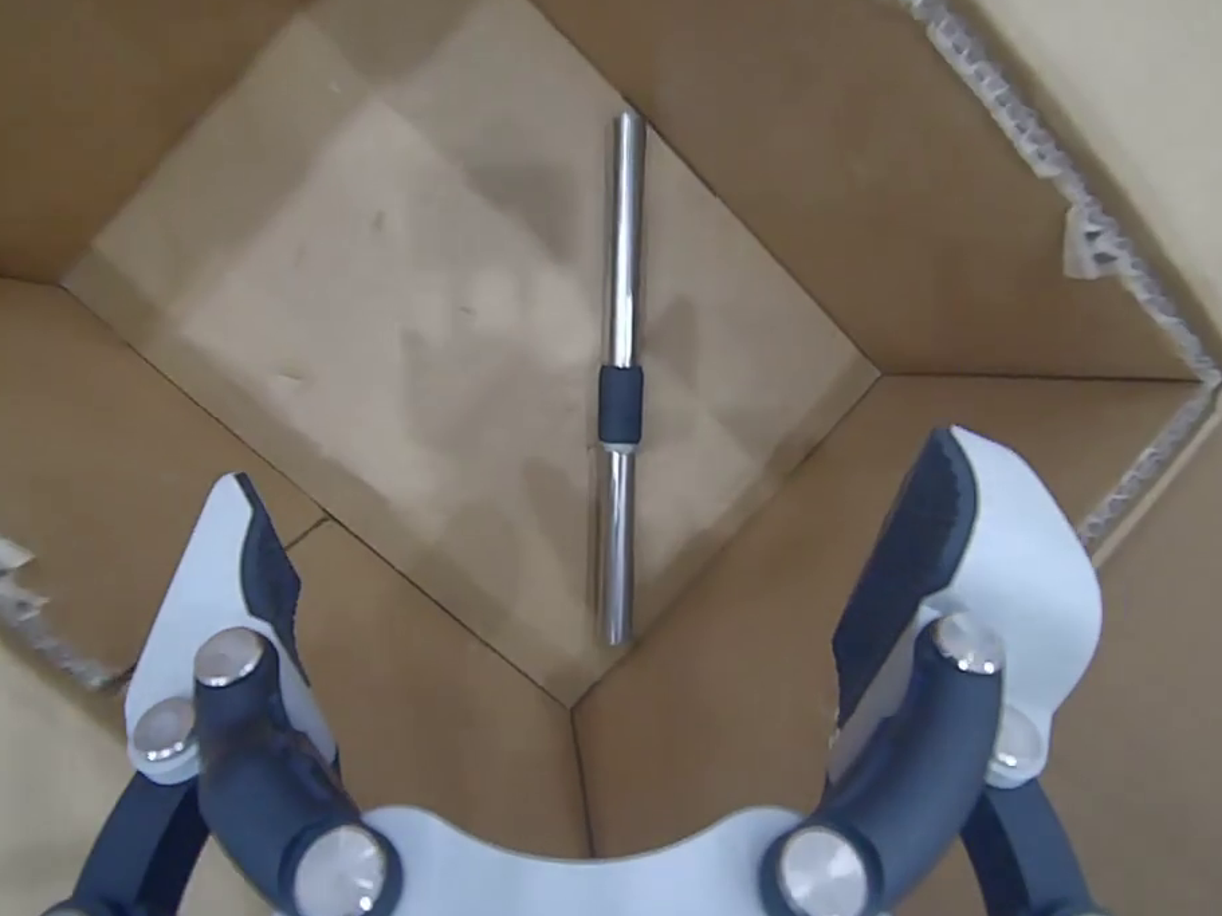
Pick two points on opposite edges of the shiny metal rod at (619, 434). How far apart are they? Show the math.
Real size: about 22.5 cm
Endpoints: (617, 645), (623, 113)
Apparent size = sqrt((623 - 617)^2 + (645 - 113)^2) = 532 px
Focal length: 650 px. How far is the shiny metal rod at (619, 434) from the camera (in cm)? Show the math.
Distance = focal length * real size / apparent size = 650 * 22.5 / 532 = 27.5 cm
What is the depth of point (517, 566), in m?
0.286
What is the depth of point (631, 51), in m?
0.228
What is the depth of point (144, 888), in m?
0.071
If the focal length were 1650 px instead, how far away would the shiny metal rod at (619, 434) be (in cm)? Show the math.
Distance = focal length * real size / apparent size = 1650 * 22.5 / 532 = 69.8 cm
